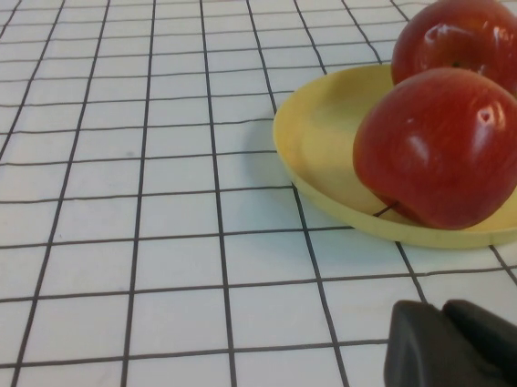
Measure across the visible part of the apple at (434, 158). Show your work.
Real size ≈ 7.6 cm
Edge pixels: (434, 68), (434, 227)
Apparent size = 227 - 68 = 159 px
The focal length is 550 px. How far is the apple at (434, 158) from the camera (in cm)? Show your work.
Depth = focal length * real size / apparent size = 550 * 7.6 / 159 = 26.3 cm
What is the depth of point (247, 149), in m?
0.360
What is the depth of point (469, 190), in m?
0.250
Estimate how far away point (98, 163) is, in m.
0.355
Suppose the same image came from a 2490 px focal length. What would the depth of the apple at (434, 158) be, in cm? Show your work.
Depth = focal length * real size / apparent size = 2490 * 7.6 / 159 = 119.0 cm
